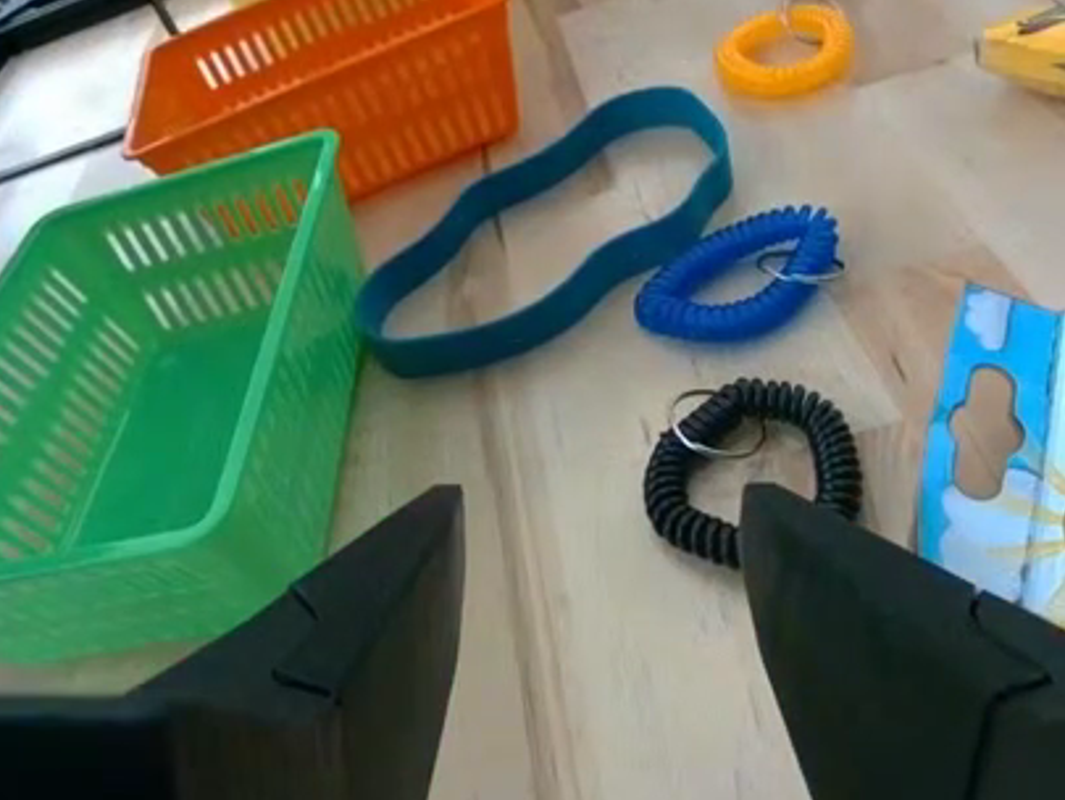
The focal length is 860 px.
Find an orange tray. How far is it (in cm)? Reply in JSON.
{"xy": [287, 51], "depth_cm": 38.9}
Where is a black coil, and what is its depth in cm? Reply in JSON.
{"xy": [777, 401], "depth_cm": 20.4}
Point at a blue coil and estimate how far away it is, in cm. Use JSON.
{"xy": [671, 317], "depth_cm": 23.6}
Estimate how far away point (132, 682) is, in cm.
21.4
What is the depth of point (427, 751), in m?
0.085
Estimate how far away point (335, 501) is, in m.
0.233
